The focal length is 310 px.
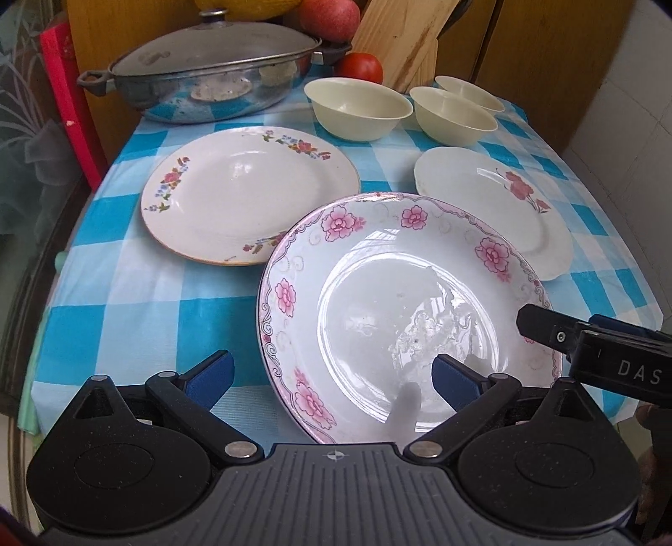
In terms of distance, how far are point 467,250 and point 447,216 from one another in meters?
0.027

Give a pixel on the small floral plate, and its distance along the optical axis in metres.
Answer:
(248, 193), 0.229 metres

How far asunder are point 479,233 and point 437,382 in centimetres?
12.0

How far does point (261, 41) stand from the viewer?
247mm

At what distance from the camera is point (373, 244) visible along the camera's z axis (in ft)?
0.671

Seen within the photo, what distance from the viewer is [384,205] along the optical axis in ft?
0.666

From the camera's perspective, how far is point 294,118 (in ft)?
1.041

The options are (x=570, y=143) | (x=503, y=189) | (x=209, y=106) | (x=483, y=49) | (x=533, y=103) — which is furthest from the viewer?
(x=570, y=143)

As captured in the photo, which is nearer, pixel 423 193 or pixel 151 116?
pixel 423 193

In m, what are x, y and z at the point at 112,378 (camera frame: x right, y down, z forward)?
(-0.127, 0.054, 0.140)

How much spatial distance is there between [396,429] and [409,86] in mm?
464

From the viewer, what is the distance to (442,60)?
44.4 cm

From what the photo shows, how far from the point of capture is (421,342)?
177 mm

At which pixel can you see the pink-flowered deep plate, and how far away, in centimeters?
[403,319], 18.3 centimeters

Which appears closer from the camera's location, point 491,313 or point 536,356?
point 536,356

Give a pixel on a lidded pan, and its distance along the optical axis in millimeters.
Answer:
(210, 76), 223 millimeters

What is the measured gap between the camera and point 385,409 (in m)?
0.152

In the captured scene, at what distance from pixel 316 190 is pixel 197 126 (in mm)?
177

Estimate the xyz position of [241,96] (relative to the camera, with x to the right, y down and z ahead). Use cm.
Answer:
(-9.4, -18.8, 26.4)

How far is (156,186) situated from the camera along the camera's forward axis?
0.210 metres
